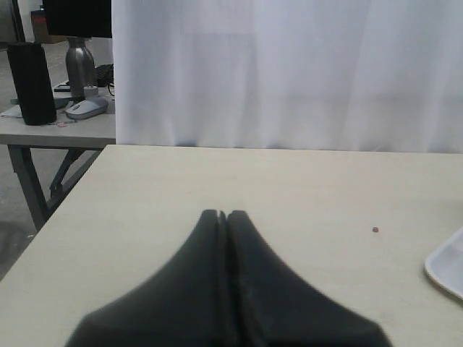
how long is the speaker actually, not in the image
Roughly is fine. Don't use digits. One hundred eighty-eight millimetres.
